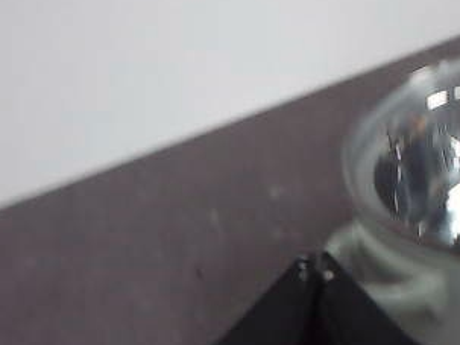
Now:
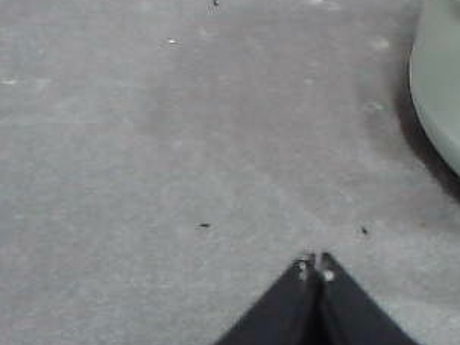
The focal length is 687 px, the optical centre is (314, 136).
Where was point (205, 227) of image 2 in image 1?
out of view
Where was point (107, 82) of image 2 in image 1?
out of view
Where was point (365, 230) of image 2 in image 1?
out of view
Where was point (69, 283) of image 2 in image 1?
out of view
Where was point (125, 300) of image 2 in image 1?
out of view
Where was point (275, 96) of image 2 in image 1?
out of view
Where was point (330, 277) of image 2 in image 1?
on the gripper
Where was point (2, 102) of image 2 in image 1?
out of view
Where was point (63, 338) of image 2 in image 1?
out of view
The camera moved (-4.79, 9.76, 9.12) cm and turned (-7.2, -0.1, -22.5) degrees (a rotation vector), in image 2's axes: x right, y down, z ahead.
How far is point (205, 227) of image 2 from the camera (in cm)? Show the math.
Match in image 1: out of view, so can't triangulate
Depth ≈ 30.7 cm
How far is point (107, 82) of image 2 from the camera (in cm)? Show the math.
Match in image 1: out of view, so can't triangulate
Depth ≈ 39.9 cm
